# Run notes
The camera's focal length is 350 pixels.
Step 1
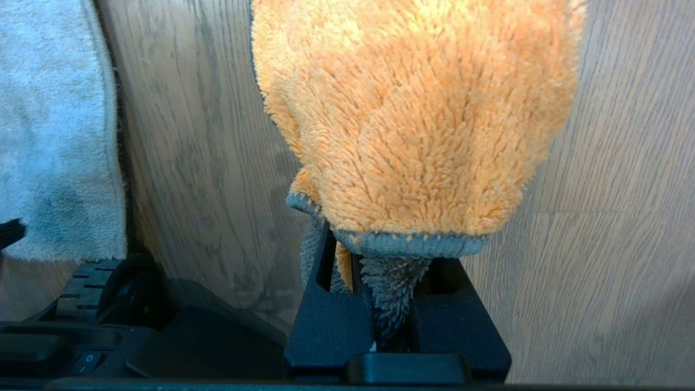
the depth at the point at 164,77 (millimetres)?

423 mm

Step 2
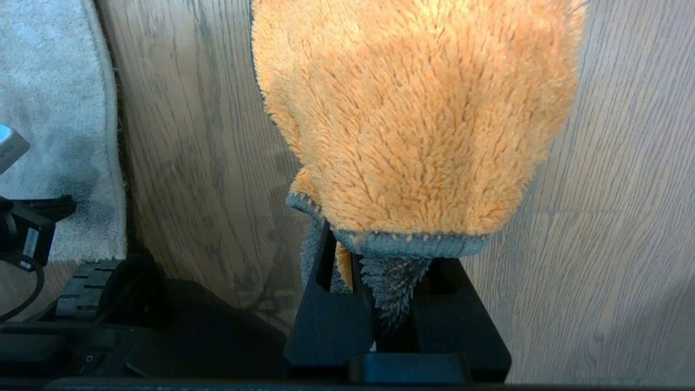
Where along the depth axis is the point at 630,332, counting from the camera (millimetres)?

546 mm

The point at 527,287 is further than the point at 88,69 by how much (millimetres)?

112 mm

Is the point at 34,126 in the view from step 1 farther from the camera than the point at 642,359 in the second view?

No

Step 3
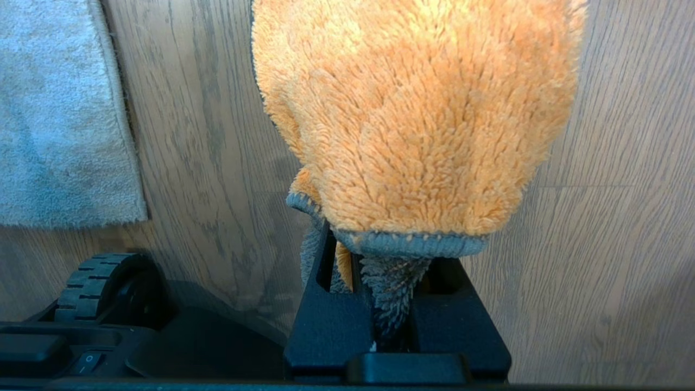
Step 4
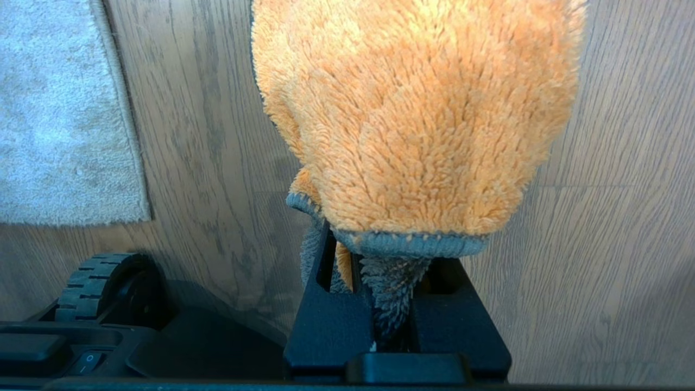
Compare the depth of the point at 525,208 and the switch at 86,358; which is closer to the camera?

The switch at 86,358

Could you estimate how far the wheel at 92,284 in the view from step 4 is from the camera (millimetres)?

415 mm

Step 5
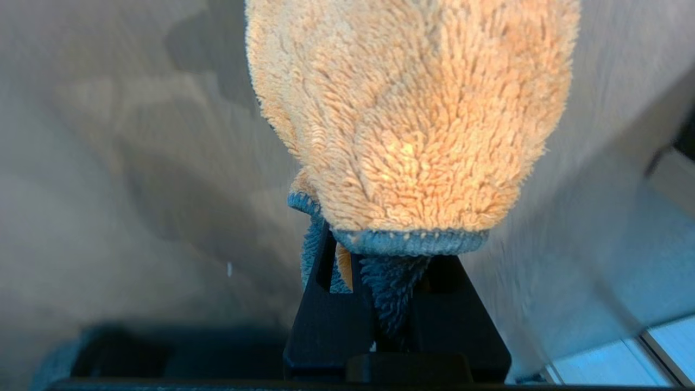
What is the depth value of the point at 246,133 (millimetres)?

316 mm

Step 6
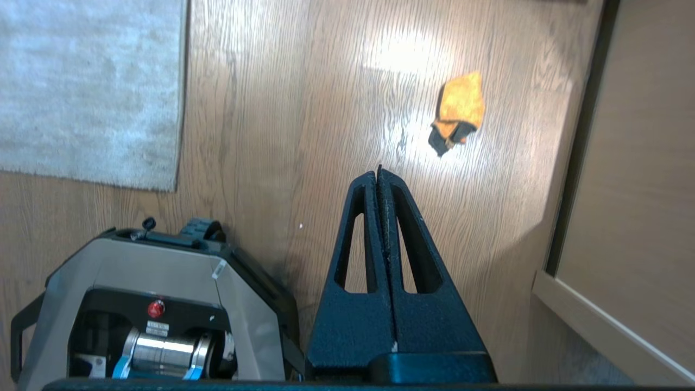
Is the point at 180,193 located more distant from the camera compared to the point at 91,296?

Yes

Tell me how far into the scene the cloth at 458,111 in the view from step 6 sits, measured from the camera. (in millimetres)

760 mm

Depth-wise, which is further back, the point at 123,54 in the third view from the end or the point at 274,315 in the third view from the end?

The point at 274,315 in the third view from the end

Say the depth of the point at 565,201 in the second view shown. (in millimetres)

468 mm

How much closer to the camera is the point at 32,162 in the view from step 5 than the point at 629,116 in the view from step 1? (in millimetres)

134 mm

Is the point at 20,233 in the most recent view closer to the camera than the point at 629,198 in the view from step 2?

No

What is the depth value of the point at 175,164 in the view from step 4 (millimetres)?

465 mm

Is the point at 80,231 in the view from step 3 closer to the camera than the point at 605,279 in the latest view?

Yes

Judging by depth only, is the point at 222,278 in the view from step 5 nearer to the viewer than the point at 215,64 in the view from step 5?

No

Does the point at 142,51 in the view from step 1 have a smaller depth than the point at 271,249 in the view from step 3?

Yes

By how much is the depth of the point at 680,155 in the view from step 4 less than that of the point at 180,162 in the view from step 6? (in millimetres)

388 mm

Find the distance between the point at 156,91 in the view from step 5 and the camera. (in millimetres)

274 mm

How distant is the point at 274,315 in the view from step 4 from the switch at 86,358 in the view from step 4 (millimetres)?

255 mm

